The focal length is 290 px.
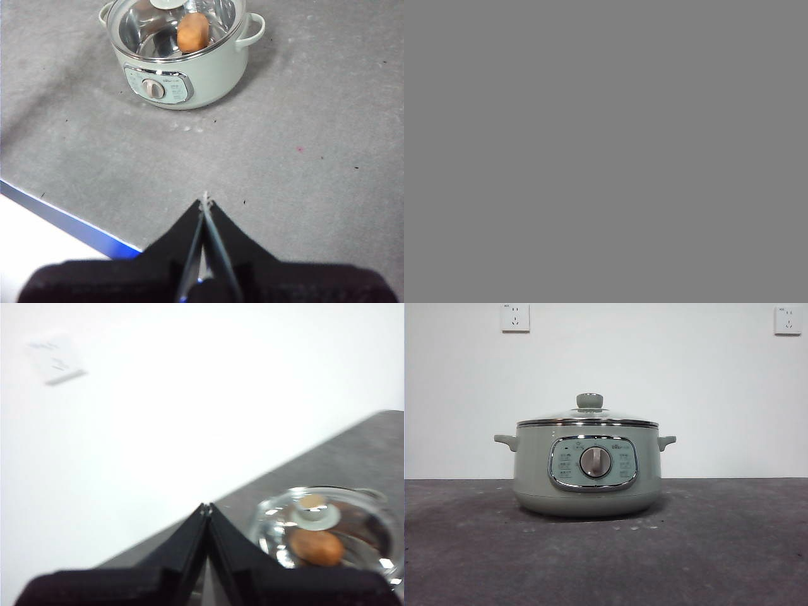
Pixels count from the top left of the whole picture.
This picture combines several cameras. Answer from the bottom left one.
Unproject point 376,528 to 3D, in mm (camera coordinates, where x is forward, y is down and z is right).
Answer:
(482, 123, 283)

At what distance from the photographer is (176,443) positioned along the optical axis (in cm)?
79.1

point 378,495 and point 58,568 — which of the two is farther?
point 58,568

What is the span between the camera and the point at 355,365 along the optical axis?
0.97 metres

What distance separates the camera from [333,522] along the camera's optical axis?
1.417ft

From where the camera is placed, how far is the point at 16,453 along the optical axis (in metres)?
0.62

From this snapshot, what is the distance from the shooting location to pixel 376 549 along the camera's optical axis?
47.9 cm

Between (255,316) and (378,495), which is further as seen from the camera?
(255,316)

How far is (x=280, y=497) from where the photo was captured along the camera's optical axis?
55.1 cm

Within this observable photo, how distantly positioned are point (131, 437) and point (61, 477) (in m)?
0.19

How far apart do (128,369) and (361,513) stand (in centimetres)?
57.3

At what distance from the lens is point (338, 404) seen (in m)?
1.00

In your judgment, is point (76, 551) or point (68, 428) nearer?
point (68, 428)

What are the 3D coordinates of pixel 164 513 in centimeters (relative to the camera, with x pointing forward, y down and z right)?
(84.8, 17.6, -12.5)

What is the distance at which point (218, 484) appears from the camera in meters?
0.92

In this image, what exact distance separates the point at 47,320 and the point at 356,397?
38.20 inches

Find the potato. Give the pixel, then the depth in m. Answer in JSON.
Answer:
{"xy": [317, 546], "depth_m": 0.492}

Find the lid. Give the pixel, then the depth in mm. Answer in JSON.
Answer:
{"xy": [325, 524], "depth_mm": 434}

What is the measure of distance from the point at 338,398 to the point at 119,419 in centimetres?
73.3
